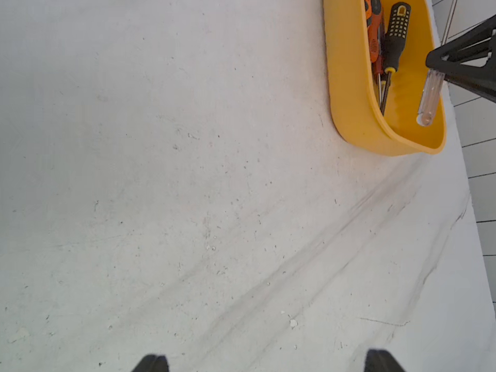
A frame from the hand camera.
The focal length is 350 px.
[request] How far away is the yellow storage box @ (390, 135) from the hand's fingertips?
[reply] 36.0 cm
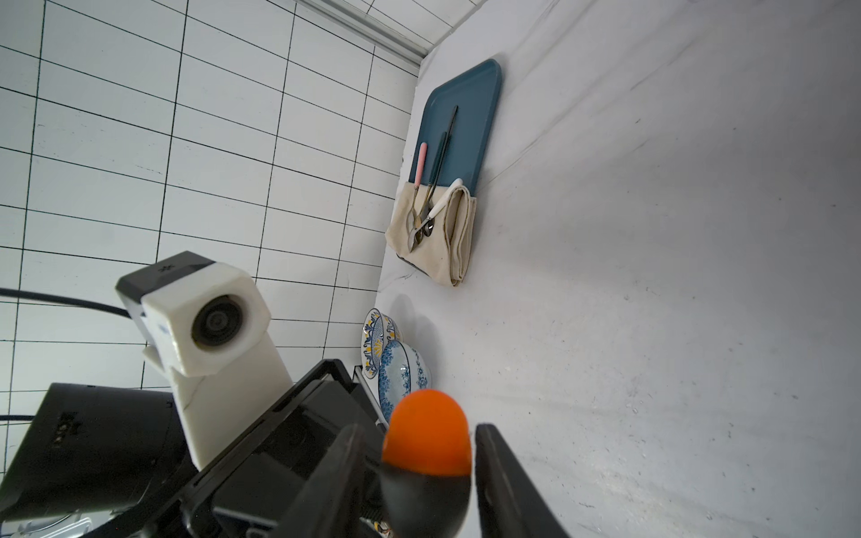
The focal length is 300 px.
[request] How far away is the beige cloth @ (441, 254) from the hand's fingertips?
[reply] 38.5 cm
